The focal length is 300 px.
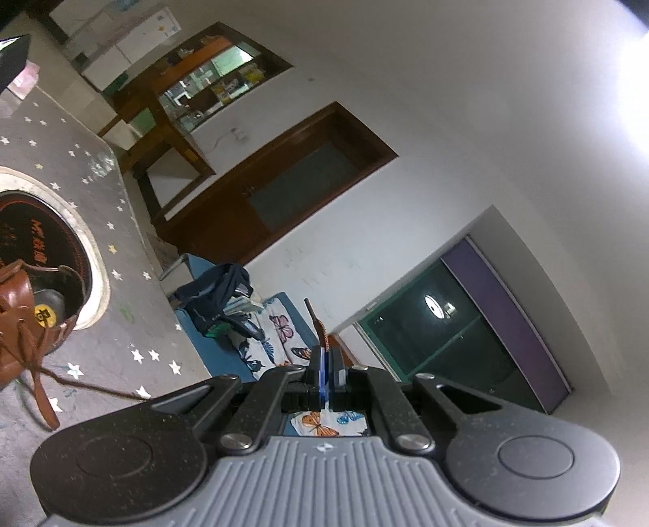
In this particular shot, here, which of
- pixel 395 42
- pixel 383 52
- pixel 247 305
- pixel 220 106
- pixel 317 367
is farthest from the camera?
pixel 220 106

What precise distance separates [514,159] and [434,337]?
1690 mm

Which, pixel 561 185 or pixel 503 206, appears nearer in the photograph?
pixel 561 185

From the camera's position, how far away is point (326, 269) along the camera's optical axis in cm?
213.6

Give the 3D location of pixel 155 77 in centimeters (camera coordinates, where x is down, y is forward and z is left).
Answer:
(-297.0, 311.6, 246.7)

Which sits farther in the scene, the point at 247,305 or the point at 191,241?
the point at 191,241

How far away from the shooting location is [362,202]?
2.193 m

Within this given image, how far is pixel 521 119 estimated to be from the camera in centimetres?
157.9

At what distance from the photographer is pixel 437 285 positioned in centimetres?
262.4

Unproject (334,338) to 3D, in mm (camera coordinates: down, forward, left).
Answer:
(424, 2177, -71)

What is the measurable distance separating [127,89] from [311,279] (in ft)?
13.862

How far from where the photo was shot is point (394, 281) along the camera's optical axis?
6.728 ft

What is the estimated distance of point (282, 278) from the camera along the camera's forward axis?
2167 mm

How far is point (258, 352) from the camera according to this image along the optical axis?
1628mm

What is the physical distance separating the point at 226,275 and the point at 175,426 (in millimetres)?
1351

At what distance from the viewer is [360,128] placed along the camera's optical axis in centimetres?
232.5

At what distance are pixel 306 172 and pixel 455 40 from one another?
1.750 metres

